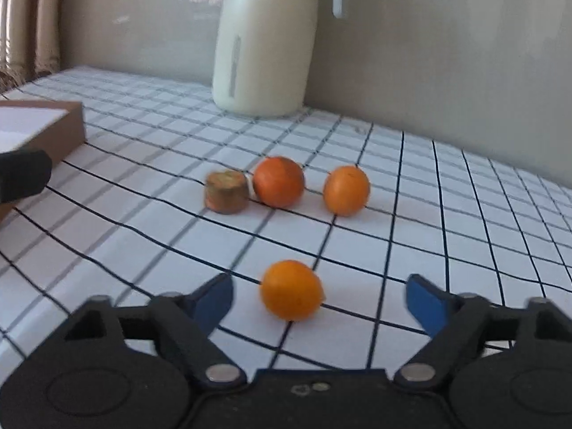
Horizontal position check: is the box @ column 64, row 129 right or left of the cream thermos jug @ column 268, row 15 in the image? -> left
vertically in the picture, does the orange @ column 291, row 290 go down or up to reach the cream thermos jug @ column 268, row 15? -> up
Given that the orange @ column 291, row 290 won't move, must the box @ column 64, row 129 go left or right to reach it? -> right
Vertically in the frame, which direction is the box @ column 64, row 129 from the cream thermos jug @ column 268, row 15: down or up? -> down
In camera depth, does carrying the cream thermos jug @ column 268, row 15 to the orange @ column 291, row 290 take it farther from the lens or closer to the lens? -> closer
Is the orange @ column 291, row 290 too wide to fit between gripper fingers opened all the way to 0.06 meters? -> No
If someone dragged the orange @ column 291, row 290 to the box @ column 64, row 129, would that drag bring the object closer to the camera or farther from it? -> farther
